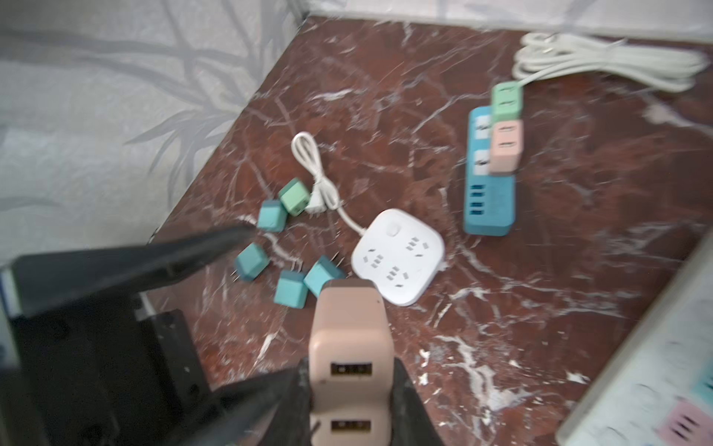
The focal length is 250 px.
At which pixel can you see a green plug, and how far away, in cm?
[507, 100], 28.0 cm

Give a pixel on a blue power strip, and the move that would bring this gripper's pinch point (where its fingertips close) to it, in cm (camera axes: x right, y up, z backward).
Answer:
(490, 204), offset (17.0, 7.2, -20.0)

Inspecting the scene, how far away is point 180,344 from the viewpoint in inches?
5.50

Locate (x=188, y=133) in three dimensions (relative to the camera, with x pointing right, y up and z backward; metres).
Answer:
(-0.387, 0.206, -0.614)

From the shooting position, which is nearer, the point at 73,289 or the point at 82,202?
the point at 73,289

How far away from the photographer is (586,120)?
0.314 meters

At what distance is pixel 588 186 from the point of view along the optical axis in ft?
0.955

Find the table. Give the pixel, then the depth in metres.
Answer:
(521, 348), 0.265 metres

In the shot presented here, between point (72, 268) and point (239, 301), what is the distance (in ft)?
1.164

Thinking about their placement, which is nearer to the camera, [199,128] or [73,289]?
[73,289]

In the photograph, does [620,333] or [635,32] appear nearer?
[620,333]

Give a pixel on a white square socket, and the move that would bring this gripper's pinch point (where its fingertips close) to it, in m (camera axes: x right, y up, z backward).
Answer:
(399,255), offset (0.067, 0.014, -0.221)

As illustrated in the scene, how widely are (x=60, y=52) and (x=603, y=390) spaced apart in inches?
33.02

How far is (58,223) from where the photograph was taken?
509mm

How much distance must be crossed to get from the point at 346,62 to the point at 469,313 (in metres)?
0.492

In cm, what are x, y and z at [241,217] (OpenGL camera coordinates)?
(-20.3, 1.2, -48.5)

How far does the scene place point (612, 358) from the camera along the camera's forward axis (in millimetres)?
234

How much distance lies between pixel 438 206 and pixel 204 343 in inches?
16.71

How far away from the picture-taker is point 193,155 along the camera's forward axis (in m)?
0.642

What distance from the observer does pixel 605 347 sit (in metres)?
0.242

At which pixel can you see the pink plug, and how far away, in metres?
[349, 328], 0.076 metres

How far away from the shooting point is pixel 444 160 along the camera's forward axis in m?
0.368
